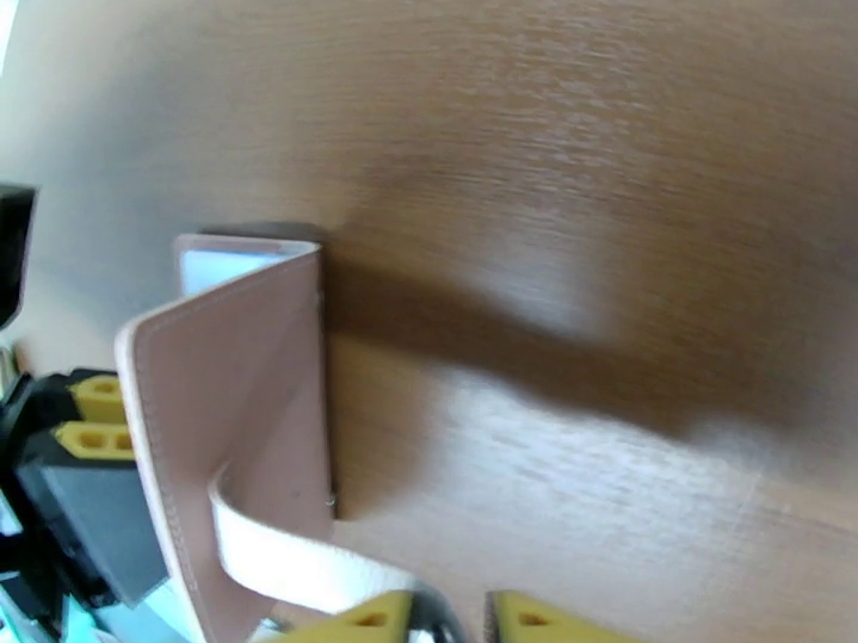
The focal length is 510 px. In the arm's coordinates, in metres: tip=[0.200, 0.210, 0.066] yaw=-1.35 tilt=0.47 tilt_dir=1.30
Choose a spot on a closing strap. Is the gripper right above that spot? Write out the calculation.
Closing strap: pixel (297, 560)
Going straight down, the gripper lands at: (554, 474)
Gap right in the image ~ -0.033 m
Gap up in the image ~ 0.007 m (measured parallel to the ground, though from here the point appears below the landing spot)
Image right, in the arm's axes = (cos(yaw), sin(yaw)) = (cos(-1.35), sin(-1.35)) = (0.219, -0.976)
Image up, in the arm's axes = (-sin(yaw), cos(yaw)) = (0.976, 0.219)
Move = gap right * image right + gap up * image up = -0.033 * (0.219, -0.976) + 0.007 * (0.976, 0.219) = (0.000, 0.034) m
New position = tip + move = (0.200, 0.210) + (0.000, 0.034) = (0.200, 0.244) m
Distance to move = sqrt(0.000**2 + 0.034**2) = 0.034 m
Lined up (within 0.02 m)? 0.034 >= 0.02, so no
